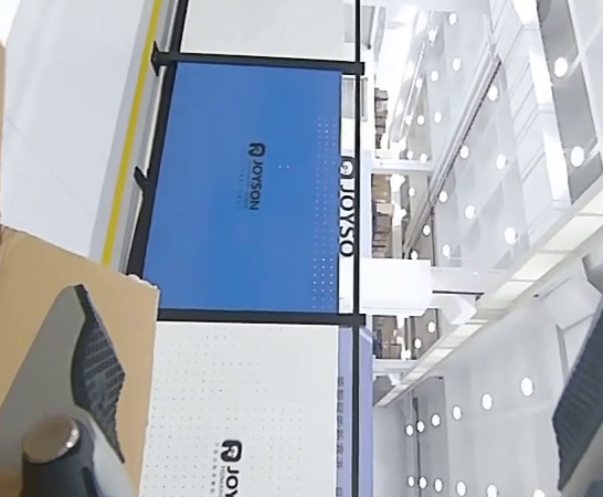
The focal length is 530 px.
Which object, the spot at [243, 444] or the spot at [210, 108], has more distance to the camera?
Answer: the spot at [210, 108]
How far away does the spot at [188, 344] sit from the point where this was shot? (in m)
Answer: 2.45 m
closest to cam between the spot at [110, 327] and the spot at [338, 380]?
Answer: the spot at [110, 327]
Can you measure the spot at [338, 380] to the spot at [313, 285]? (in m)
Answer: 0.45 m
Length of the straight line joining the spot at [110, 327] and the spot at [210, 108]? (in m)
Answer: 2.67 m
